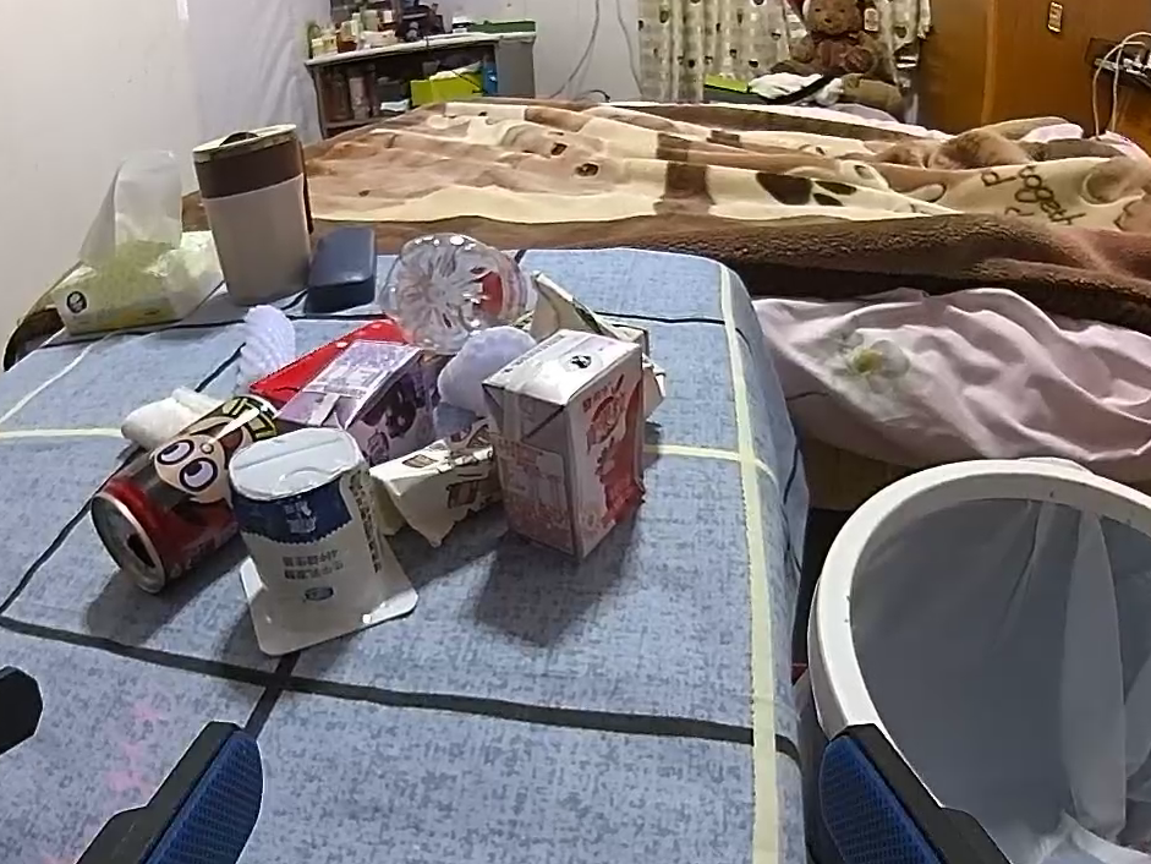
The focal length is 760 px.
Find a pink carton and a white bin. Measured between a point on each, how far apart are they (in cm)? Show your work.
Pink carton: at (562, 403), depth ≈ 24.3 cm
White bin: at (1072, 662), depth ≈ 31.8 cm
Difference in the image plane ≈ 29.6 cm
Depth difference = 31.8 - 24.3 = 7.5 cm
Straight-line distance = sqrt(difference in the image plane^2 + depth difference^2) = sqrt(29.6^2 + 7.5^2) = 30.5 cm
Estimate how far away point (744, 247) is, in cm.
63.0
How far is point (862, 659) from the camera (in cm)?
29.3
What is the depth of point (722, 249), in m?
0.631
